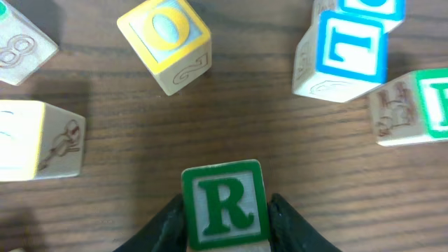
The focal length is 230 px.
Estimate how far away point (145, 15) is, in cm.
9.2
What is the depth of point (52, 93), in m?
0.116
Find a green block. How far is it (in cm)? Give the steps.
Location: (225, 196)
Endpoints: (186, 210), (265, 199)
Size in the image = sqrt((265 - 186)^2 + (210 - 199)^2) = 80 px
Actual size: about 2.8 cm
Depth = focal length * actual size / size in the image = 230 * 2.8 / 80 = 8.1 cm
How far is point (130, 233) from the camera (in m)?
0.107
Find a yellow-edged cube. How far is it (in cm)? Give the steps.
Location: (164, 29)
Endpoints: (141, 59), (199, 18)
Size in the image = sqrt((199 - 141)^2 + (59 - 18)^2) = 71 px
Actual size: about 2.9 cm
Depth = focal length * actual size / size in the image = 230 * 2.9 / 71 = 9.4 cm
